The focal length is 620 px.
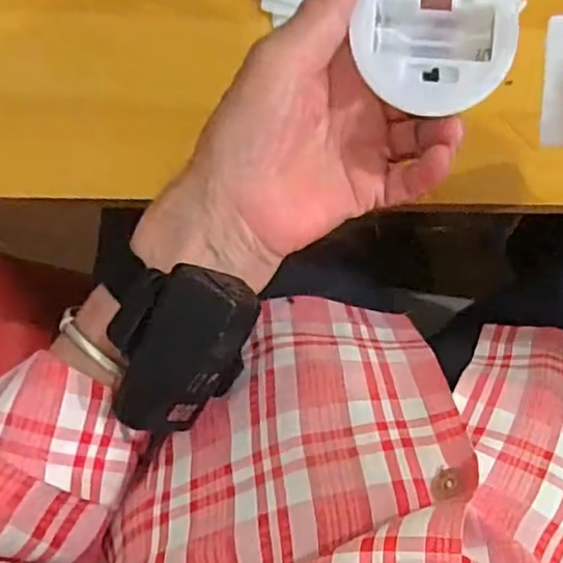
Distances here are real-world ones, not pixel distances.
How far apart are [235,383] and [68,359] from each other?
0.068 m

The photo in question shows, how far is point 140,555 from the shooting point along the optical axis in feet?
0.835

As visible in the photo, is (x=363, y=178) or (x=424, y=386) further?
(x=363, y=178)

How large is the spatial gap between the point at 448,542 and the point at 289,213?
15.9cm

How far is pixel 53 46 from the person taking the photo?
40.6 centimetres

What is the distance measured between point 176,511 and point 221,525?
1.05 inches

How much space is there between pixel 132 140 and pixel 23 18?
8.4 centimetres

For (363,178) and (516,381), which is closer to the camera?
(516,381)

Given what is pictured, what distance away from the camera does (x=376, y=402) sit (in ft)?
0.859

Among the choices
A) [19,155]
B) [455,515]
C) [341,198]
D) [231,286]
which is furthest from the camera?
[19,155]

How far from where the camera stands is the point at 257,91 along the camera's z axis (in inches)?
10.66

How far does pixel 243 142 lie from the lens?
10.82 inches

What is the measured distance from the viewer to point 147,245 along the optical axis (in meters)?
0.287

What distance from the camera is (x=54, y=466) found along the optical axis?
272mm

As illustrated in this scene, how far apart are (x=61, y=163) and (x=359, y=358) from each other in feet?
0.672

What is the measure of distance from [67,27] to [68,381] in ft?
0.714

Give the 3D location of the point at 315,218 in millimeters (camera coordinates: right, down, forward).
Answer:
(17, -26, 294)

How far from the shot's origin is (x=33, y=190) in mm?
393

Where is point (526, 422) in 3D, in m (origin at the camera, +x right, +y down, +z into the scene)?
(0.104, 0.059, 0.246)

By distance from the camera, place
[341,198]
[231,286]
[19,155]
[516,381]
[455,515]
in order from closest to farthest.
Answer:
[455,515], [231,286], [516,381], [341,198], [19,155]

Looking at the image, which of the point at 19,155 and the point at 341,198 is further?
the point at 19,155

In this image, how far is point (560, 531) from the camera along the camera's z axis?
213 mm

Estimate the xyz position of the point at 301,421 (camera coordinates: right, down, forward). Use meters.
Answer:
(0.008, 0.059, 0.260)
